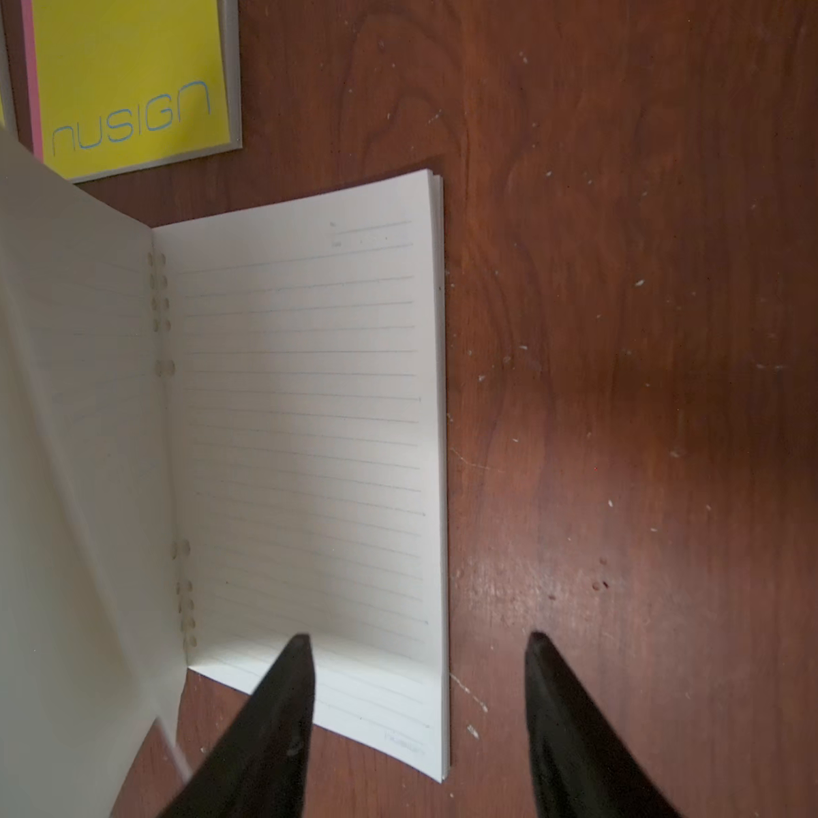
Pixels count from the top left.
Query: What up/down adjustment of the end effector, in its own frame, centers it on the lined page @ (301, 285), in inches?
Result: In the end effector's frame, the vertical correction needed to align with the lined page @ (301, 285) is 1.9 in up.
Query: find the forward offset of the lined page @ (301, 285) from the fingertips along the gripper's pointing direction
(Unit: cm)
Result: Estimated 11.8 cm.
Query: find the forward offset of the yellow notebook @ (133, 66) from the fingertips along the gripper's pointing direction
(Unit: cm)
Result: Estimated 18.4 cm.
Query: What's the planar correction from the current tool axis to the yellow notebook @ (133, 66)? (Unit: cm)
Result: The gripper should go 13.6 cm to the left and 12.4 cm up.
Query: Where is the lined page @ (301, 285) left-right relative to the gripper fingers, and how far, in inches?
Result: I'd say 2.1 in to the left.
